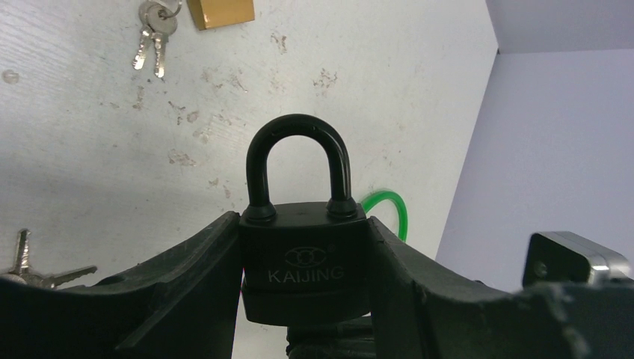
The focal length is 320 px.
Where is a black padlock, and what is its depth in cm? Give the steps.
Location: (302, 238)
Endpoints: (302, 114), (304, 324)
Apparent size = √((304 - 302)² + (324 - 114)²) = 210 px
Physical size ≈ 8.3 cm
Depth = focal length · physical size / apparent size = 320 · 8.3 / 210 = 12.6 cm
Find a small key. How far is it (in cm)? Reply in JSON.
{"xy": [164, 25], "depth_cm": 20.9}
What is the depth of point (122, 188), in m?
0.213
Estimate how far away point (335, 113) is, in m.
0.360
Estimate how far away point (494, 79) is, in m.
0.798
